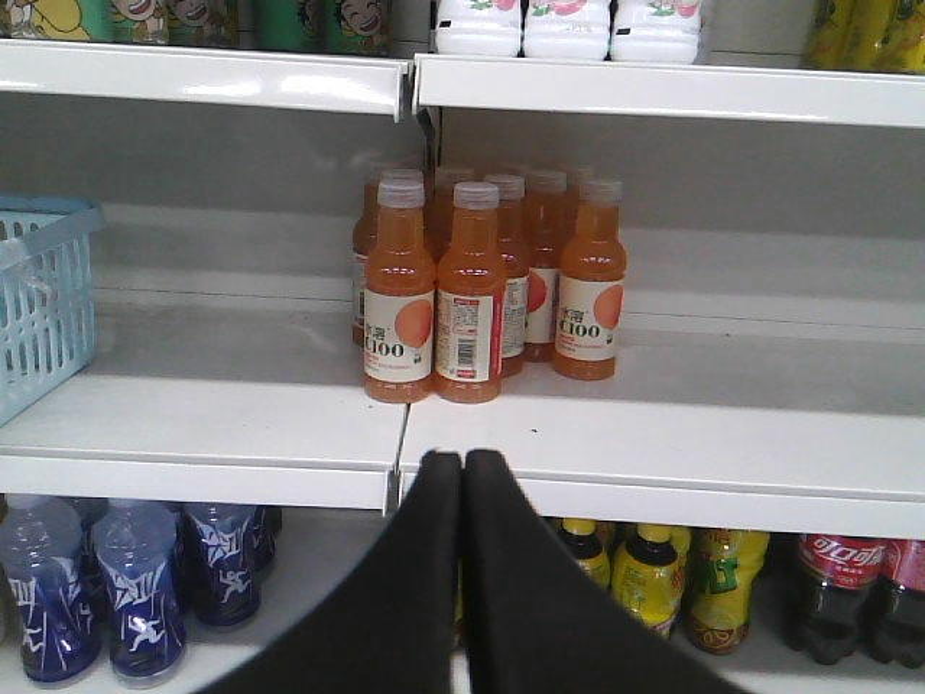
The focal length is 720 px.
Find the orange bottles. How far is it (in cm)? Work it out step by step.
Position in the image: (477, 289)
Edge pixels: (466, 404), (475, 181)
Size in the image = √((475 − 466)² + (404 − 181)²) = 223 px
Actual size ≈ 19.9 cm
Depth = focal length × actual size ÷ size in the image = 720 × 19.9 ÷ 223 = 64.3 cm
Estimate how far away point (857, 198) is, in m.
0.80
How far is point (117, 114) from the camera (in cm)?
79.8
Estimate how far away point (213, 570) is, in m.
0.75
